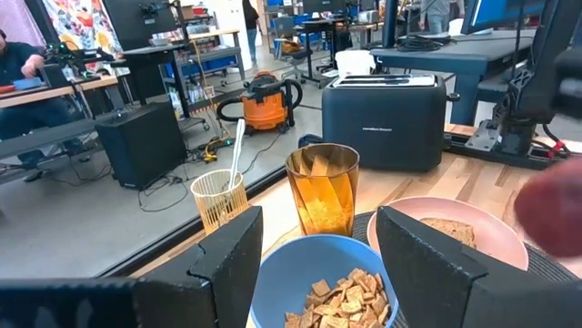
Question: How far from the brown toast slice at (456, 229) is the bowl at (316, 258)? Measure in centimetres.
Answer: about 22.9 centimetres

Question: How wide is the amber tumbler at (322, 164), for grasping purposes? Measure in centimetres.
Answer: about 7.7 centimetres

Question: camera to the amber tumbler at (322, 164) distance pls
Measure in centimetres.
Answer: about 40.3 centimetres

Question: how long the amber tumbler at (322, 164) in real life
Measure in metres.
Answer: about 0.116 metres

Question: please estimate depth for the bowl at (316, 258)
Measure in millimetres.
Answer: about 368 millimetres

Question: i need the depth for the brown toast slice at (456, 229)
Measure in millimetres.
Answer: about 440 millimetres

